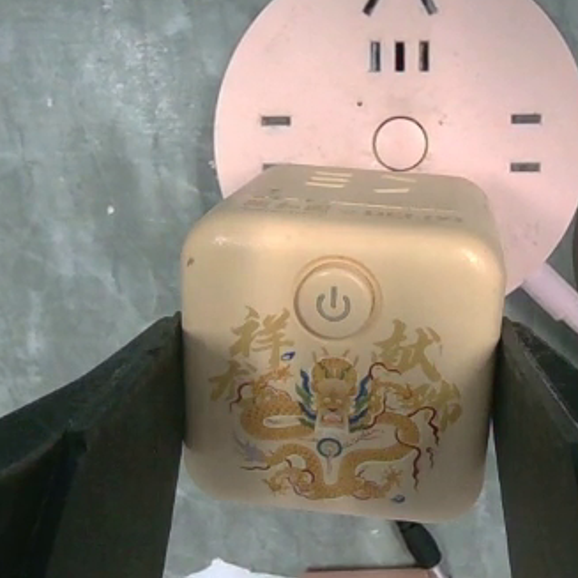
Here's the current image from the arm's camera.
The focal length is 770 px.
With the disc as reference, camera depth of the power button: closer.
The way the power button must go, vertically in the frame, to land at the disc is up.
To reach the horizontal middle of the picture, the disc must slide left.
